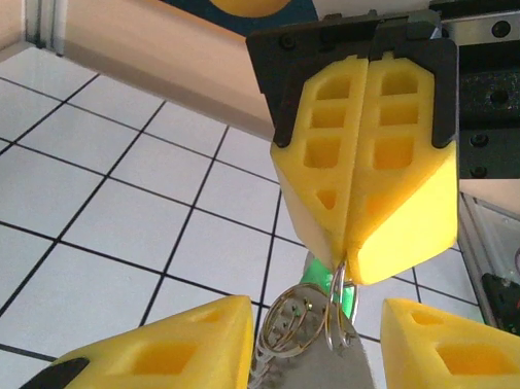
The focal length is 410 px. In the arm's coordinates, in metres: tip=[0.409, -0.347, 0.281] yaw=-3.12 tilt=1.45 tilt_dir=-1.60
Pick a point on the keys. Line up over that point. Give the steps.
Keys: at (308, 383)
Going straight down, the gripper lands at: (292, 352)
Gap right in the picture ≈ 0.005 m
Gap up in the picture ≈ -0.005 m
Picture right, in the arm's axes = (cos(yaw), sin(yaw)) = (cos(-3.12), sin(-3.12)) = (-1.000, -0.022)
Picture up, in the arm's axes = (-sin(yaw), cos(yaw)) = (0.022, -1.000)
Move = gap right · picture right + gap up · picture up = 0.005 · (-1.000, -0.022) + (-0.005) · (0.022, -1.000) = (-0.005, 0.005) m
New position = tip + move = (0.409, -0.347) + (-0.005, 0.005) = (0.404, -0.342) m
Distance to move = √((-0.005)² + 0.005²) = 0.007 m
Already lined up (within 0.02 m)? 0.007 < 0.02, so yes
